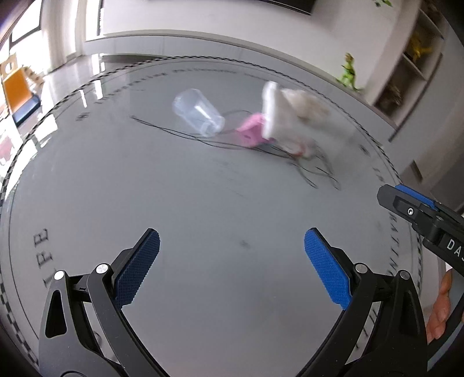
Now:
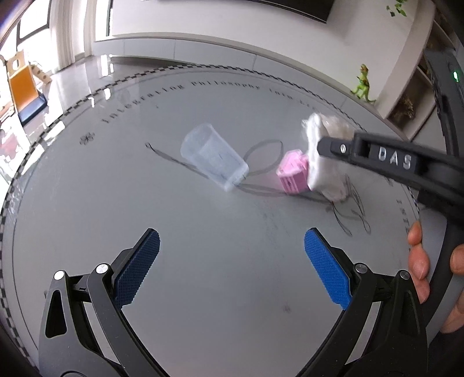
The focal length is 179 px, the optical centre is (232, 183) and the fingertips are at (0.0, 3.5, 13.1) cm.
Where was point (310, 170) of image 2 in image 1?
[264, 123]
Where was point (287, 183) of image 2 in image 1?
[246, 137]
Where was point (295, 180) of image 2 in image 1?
[253, 134]
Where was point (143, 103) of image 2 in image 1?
[131, 88]
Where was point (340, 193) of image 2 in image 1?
[300, 148]
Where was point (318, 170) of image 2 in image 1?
[271, 122]
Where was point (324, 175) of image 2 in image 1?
[277, 125]
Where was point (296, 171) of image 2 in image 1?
[252, 125]
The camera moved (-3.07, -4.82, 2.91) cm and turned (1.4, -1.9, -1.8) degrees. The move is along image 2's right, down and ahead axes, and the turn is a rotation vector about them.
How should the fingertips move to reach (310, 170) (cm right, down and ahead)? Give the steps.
In image 1: (264, 123)
Lens distortion: too large to triangulate
Depth ≈ 15.8 cm
Right of the camera ≈ 7.4 cm
Down from the camera ≈ -1.2 cm
Offset = (right, down, depth) - fingertips = (7.4, -1.2, 15.8) - (0.0, 3.5, 13.1) = (7.4, -4.7, 2.7) cm
Would closing now pinch that exact spot? no
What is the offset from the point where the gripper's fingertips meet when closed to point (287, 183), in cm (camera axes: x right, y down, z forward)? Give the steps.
In image 1: (246, 137)
Lens distortion: small
Corrected for the turn = (246, 137) rotated by (-1.4, 1.9, 1.8) degrees = (253, 142)
Disparity in y = 142 - 183 = -41 px
Pixels from centre = 142 - 183 = -41 px
Depth = (focal length × move down - pixels from centre × move ahead) / disparity = (179 × (-4.82) - (-41) × 2.91) / (-41) = (-862.78 - (-119.31)) / (-41) = -743.47 / (-41) = 18.1 cm
Right of the camera ≈ 5.8 cm
Down from the camera ≈ 0.0 cm
Offset = (right, down, depth) - fingertips = (5.8, 0.0, 18.1) - (0.0, 3.5, 13.1) = (5.8, -3.5, 5.0) cm
Would closing now pinch that exact spot? no
